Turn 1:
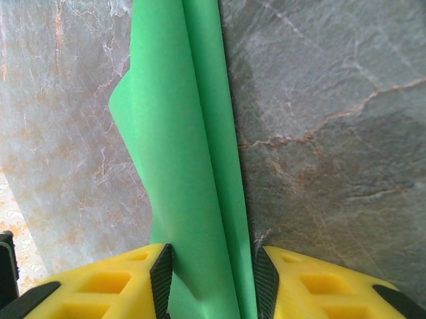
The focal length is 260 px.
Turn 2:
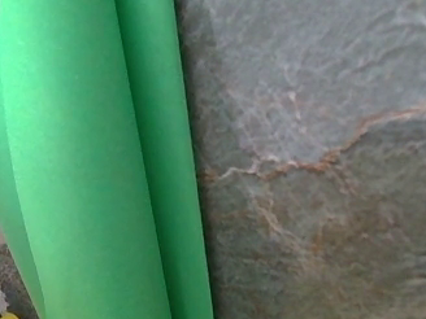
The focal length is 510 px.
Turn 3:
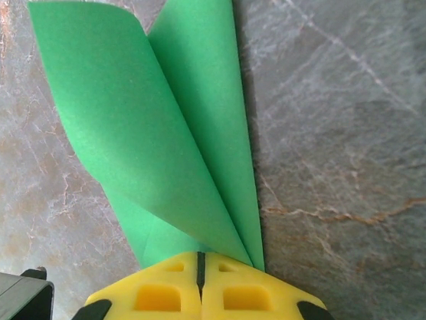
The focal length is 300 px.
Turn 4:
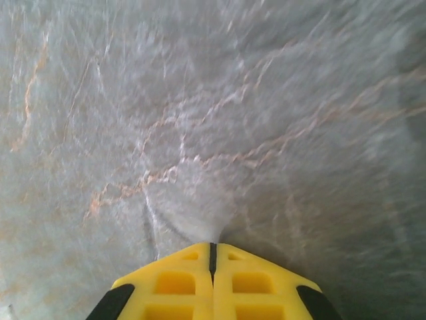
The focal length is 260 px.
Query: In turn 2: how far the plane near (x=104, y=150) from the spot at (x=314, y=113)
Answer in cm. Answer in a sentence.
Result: That's roughly 3.1 centimeters.
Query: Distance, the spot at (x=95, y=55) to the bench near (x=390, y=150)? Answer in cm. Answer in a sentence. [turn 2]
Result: It comes to 4.2 centimeters.
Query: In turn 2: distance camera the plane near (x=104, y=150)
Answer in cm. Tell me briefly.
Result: Looks like 7.6 centimeters.
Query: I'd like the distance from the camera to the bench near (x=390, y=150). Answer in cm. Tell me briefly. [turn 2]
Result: Close to 6.3 centimeters.
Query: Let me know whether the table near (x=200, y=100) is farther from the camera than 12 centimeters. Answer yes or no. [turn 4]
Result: No.
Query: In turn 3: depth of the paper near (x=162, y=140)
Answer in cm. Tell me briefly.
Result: About 6.3 centimeters.
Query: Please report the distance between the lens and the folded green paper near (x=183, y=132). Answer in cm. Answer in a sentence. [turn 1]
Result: Its depth is about 8.0 centimeters.
